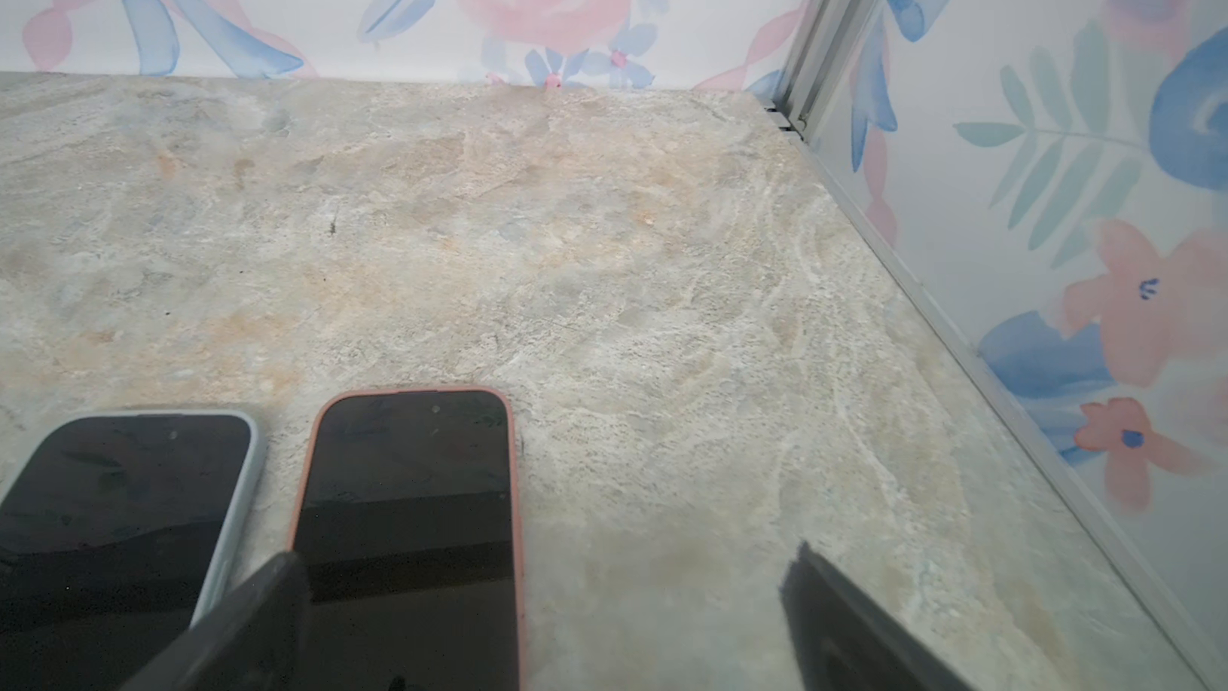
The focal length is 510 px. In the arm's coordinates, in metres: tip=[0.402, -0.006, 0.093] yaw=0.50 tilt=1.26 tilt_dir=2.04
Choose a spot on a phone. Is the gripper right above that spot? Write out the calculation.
Phone: pixel (99, 564)
Spot straight below the gripper: (521, 672)
Gap right in the image ≈ -0.128 m
Gap up in the image ≈ 0.026 m
Image right, in the arm's axes = (cos(yaw), sin(yaw)) = (cos(0.50), sin(0.50)) = (0.878, 0.479)
Image up, in the arm's axes = (-sin(yaw), cos(yaw)) = (-0.479, 0.878)
Move = gap right × image right + gap up × image up = -0.128 × (0.878, 0.479) + 0.026 × (-0.479, 0.878) = (-0.125, -0.038) m
Target = tip + move = (0.402, -0.006) + (-0.125, -0.038) = (0.277, -0.044) m
Distance to move = √((-0.125)² + (-0.038)²) = 0.131 m
Lined up (within 0.02 m)? 0.131 ≥ 0.02, so no
